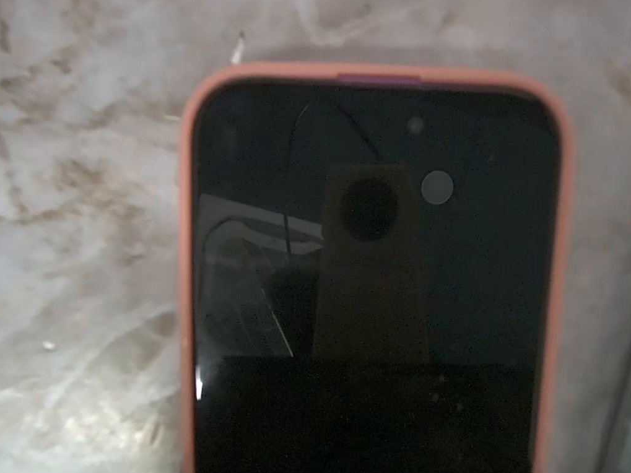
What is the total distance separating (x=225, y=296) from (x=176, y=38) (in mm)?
50

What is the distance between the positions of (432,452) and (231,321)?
1.88 inches

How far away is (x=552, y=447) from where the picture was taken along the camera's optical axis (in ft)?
0.323

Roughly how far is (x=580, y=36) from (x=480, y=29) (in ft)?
0.080

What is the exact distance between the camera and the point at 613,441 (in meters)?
0.095

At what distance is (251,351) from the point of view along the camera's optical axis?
0.271ft

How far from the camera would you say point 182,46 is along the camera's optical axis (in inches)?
3.59

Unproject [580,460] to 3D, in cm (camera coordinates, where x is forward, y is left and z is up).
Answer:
(9.9, -7.0, -5.5)

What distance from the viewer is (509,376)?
79 mm

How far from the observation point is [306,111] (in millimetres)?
81

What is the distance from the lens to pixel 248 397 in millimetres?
83

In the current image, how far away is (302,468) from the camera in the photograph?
83mm

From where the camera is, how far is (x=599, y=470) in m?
0.099

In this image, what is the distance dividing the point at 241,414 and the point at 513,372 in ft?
0.182

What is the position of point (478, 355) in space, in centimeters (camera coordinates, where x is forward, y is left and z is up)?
(8.0, -3.3, -2.2)

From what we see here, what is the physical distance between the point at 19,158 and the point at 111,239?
23mm

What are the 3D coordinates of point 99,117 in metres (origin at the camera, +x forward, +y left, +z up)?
(0.092, 0.043, 0.022)

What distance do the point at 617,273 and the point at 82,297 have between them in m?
0.124
